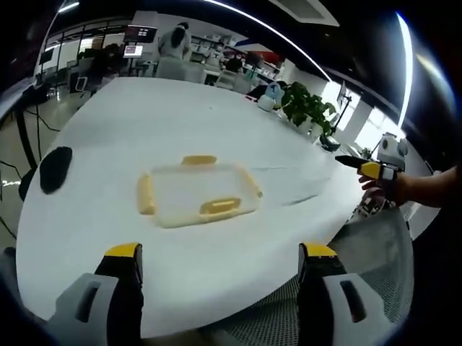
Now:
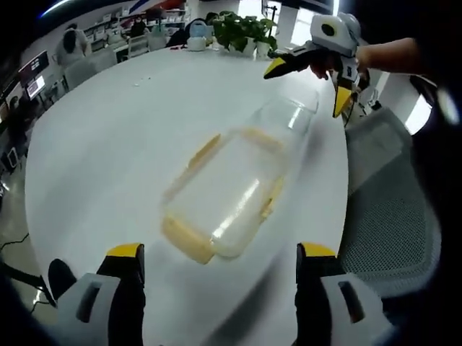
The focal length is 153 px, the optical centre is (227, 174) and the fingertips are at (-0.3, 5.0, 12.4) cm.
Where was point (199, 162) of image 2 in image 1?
[190, 166]
